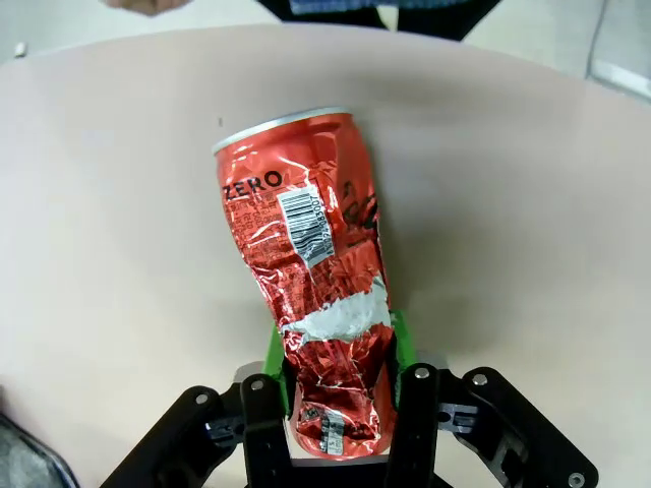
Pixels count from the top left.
camera depth of the red can near (314, 255): 11.0 cm
the surface at (172, 189) depth value: 16.7 cm
the surface at (433, 303) depth: 15.9 cm
the surface at (209, 137) depth (from camera): 15.8 cm
the surface at (535, 291) camera range: 14.9 cm
farther object (the surface at (34, 110) | the surface at (609, 223)): the surface at (34, 110)
the surface at (66, 136) z-depth: 17.2 cm
